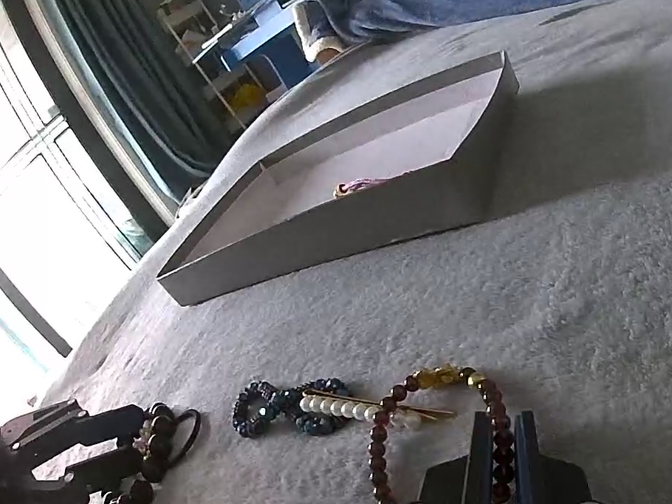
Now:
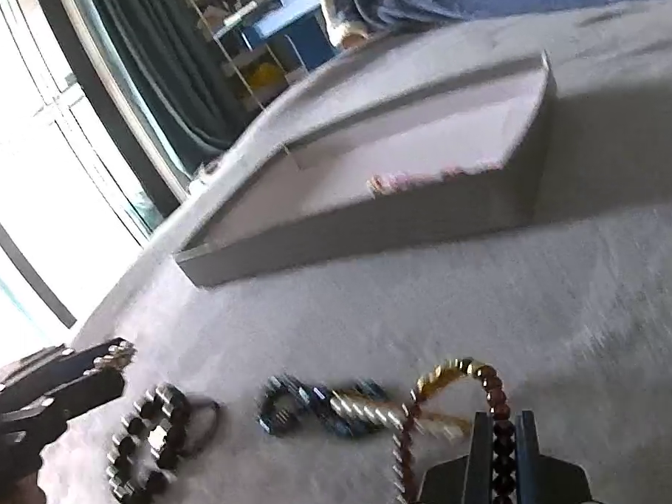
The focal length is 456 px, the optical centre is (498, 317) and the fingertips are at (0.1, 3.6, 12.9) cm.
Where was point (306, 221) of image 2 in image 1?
[278, 233]
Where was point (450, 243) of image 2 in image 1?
[412, 242]
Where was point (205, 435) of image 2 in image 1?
[187, 444]
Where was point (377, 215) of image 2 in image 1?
[344, 221]
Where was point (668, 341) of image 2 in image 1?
[619, 318]
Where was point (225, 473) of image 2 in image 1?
[205, 478]
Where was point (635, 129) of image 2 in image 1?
[593, 117]
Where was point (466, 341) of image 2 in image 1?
[425, 334]
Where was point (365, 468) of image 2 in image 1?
[330, 463]
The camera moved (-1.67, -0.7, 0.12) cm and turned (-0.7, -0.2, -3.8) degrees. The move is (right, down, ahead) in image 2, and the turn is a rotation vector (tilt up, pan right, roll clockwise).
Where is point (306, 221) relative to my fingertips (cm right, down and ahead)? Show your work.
In image 1: (278, 233)
Lens distortion: too large to triangulate
Estimated depth: about 24.0 cm
Right of the camera: about -11.0 cm
Down from the camera: about -5.5 cm
From the fingertips = (right, down, depth) - fingertips = (-11.0, -5.5, 24.0) - (0.1, 3.6, 12.9) = (-11.1, -9.1, 11.1) cm
If I closed now, would that point be between the fingertips? no
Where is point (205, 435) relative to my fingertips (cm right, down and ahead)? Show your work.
In image 1: (187, 444)
Lens distortion: too large to triangulate
Estimated depth: about 19.1 cm
Right of the camera: about -14.9 cm
Down from the camera: about 6.0 cm
From the fingertips = (right, down, depth) - fingertips = (-14.9, 6.0, 19.1) - (0.1, 3.6, 12.9) = (-15.0, 2.4, 6.2) cm
If I closed now, would that point be between the fingertips? no
